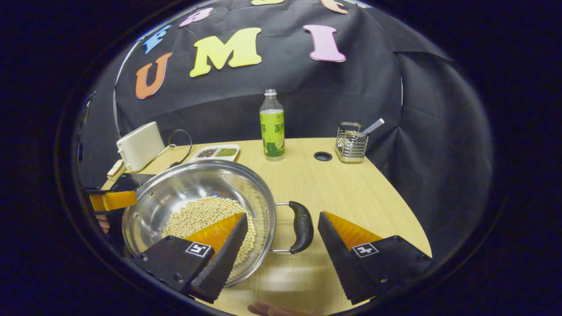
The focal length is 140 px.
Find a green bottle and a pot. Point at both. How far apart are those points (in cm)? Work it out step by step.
Green bottle: at (272, 113), depth: about 32.7 cm
Pot: at (196, 180), depth: about 25.2 cm
Gap across the image: about 23.7 cm
Depth gap = 32.7 - 25.2 = 7.5 cm
Total distance = sqrt(gap across the image^2 + depth gap^2) = sqrt(23.7^2 + 7.5^2) = 24.9 cm
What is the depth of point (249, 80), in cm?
50.6
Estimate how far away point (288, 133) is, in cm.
65.2
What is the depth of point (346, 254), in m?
0.067
